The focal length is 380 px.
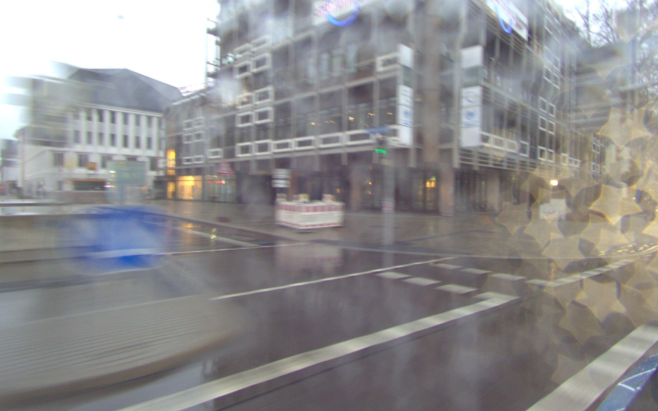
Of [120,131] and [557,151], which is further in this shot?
[120,131]

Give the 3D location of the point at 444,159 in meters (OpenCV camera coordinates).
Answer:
(6.63, -2.55, 22.14)

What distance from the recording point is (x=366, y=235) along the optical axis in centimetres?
1395

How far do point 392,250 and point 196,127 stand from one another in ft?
124

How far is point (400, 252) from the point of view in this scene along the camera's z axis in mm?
10577

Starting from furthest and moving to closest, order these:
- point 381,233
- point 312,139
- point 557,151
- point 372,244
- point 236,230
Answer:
point 557,151
point 312,139
point 236,230
point 381,233
point 372,244

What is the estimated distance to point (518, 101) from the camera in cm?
2749

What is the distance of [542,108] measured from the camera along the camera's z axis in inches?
1252

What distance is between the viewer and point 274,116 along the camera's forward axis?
29.6 meters

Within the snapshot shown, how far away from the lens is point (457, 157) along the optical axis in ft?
69.3

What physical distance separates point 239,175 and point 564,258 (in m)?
33.4

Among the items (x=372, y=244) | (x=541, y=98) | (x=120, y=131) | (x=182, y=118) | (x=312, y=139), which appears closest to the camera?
(x=372, y=244)

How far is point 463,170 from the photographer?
3129 cm

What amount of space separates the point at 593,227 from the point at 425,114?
9748 mm

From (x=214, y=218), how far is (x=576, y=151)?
128 feet

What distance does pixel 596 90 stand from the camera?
13595mm

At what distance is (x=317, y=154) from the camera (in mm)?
26120

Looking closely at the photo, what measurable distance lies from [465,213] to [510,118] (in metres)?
9.38

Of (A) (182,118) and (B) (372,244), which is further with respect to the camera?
(A) (182,118)

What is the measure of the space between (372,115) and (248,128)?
45.1 feet

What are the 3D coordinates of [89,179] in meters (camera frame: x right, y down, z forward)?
(-30.63, -3.16, 48.62)

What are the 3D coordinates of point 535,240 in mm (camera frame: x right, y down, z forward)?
(7165, 1149, 13495)

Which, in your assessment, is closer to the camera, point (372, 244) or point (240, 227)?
point (372, 244)
